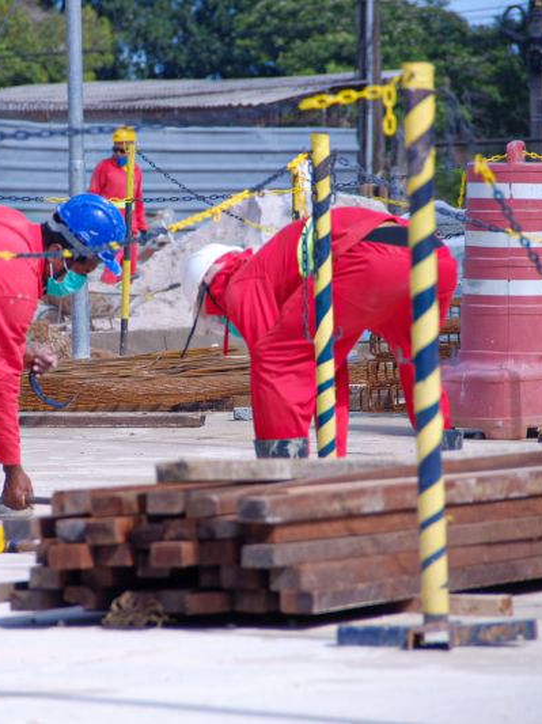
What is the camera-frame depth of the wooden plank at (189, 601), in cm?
1164.1
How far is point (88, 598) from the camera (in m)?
12.062
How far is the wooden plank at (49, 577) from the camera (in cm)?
1203.1
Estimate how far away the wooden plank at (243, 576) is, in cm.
1152.3
